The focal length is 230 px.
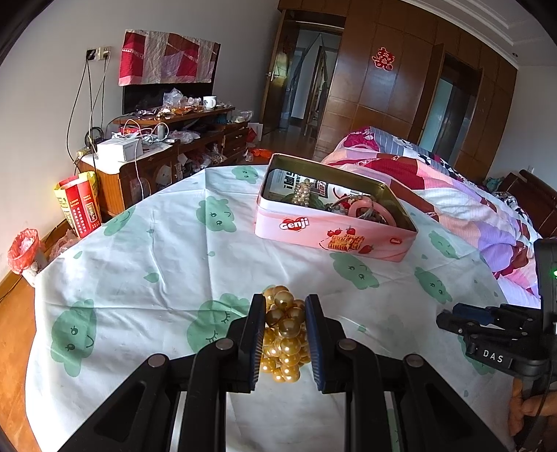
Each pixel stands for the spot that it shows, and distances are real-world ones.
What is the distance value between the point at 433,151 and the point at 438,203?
3.253m

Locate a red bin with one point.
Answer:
[23,247]

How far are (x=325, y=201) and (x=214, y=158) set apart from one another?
1484 millimetres

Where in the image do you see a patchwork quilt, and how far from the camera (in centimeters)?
(446, 196), 62.7 centimeters

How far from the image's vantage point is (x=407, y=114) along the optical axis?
2301 millimetres

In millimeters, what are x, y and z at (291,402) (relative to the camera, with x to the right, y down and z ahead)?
(8, 111, 110)

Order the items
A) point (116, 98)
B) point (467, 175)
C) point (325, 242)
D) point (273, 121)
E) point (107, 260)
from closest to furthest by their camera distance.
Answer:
point (107, 260) → point (325, 242) → point (116, 98) → point (467, 175) → point (273, 121)

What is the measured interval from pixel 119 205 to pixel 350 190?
1.069m

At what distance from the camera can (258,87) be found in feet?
8.336

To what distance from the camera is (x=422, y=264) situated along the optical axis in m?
0.256

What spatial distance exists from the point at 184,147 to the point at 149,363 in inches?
54.36

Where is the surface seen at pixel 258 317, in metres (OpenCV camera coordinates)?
(-0.009, 0.041, 0.094)

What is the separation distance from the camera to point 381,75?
7.110 feet

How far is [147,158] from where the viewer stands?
0.932m

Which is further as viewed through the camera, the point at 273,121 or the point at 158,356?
the point at 273,121

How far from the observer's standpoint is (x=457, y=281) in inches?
9.15

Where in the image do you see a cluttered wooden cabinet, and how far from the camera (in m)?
(165,148), 0.978 m

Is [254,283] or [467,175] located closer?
[254,283]

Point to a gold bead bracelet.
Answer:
(284, 333)

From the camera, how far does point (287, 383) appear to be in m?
0.122

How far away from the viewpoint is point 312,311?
9.9 cm

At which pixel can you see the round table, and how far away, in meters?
(142, 254), 0.181 meters

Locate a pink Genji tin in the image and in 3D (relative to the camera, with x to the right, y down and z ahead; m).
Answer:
(329, 234), at (0.054, 0.009, 0.237)
